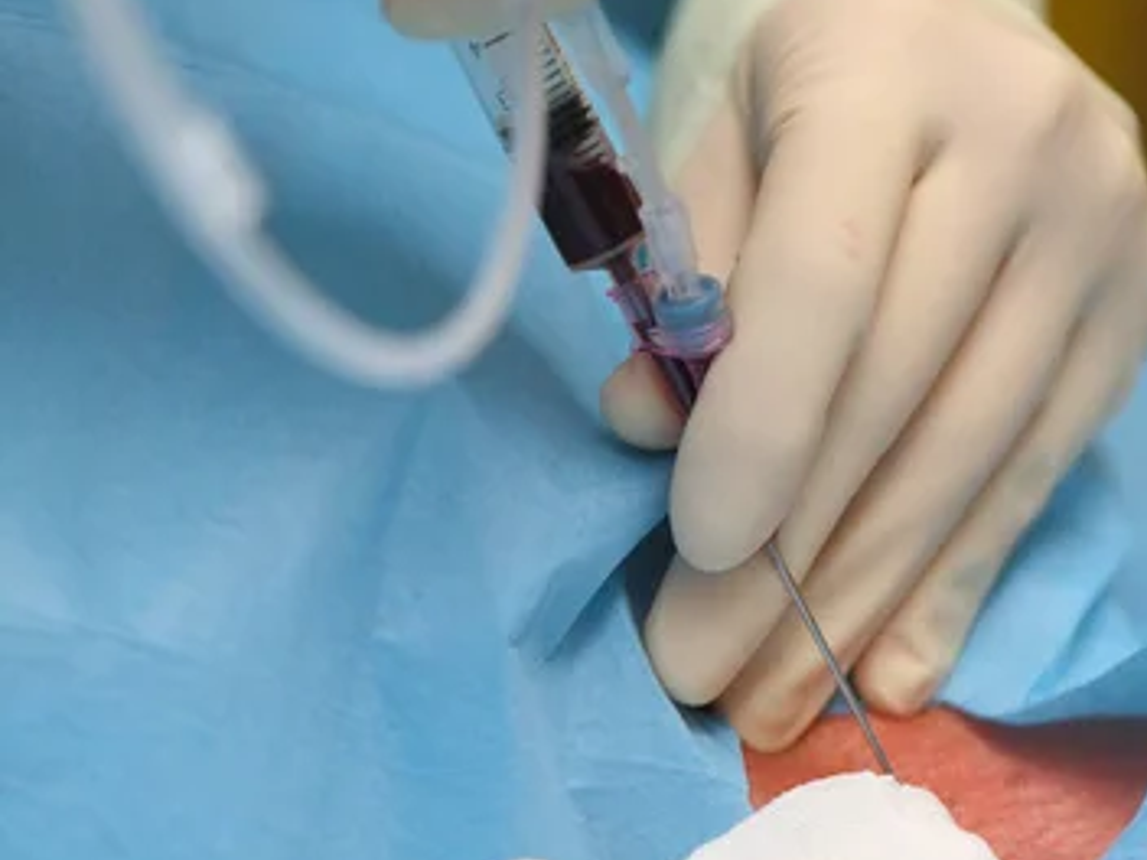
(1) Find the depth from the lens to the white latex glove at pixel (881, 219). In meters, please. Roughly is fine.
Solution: 0.60 m.
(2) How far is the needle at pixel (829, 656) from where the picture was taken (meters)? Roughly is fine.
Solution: It's roughly 0.59 m from the lens.
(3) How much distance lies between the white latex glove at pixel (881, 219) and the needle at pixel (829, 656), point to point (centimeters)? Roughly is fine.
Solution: About 8 cm.
